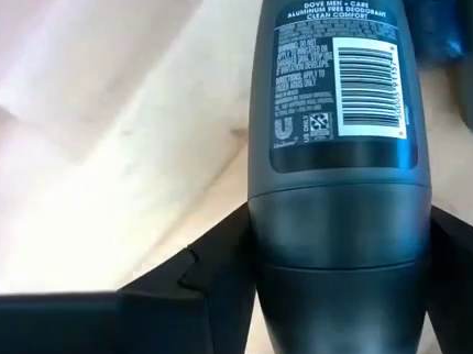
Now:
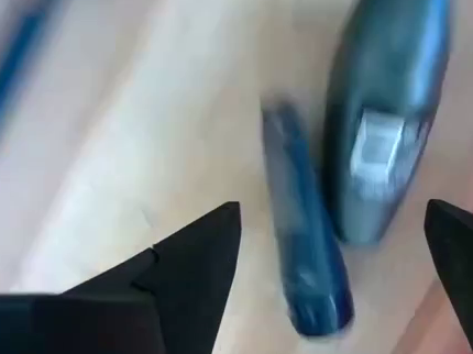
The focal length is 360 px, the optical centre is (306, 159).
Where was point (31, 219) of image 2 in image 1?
[147, 34]
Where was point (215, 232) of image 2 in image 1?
on the gripper
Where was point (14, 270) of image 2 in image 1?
[118, 95]
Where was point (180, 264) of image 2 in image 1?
on the gripper
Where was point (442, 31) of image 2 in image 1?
out of view
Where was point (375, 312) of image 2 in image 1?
out of view
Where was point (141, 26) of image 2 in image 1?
out of view
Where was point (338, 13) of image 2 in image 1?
out of view
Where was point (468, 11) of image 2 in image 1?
out of view
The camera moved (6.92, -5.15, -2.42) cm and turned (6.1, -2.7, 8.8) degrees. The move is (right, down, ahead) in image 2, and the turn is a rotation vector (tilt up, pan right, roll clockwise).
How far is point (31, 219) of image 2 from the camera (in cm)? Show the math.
Same point in image 1: (147, 34)
Lens distortion: small
Without the rotation = (147, 34) rotated by (-6.1, 2.7, -8.8) degrees = (157, 100)
Parallax in x = 157 - 31 = 126 px
Pixels from centre = 157 - 306 = -149 px
Depth = (focal length × move right - pixels from centre × move ahead) / parallax = (360 × 6.92 - (-149) × (-2.42)) / 126 = (2491.2 - 360.58) / 126 = 2130.62 / 126 = 16.9 cm
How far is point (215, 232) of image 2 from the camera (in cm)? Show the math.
Same point in image 1: it moves with the camera, so can't triangulate
Depth by eye ≈ 8.3 cm
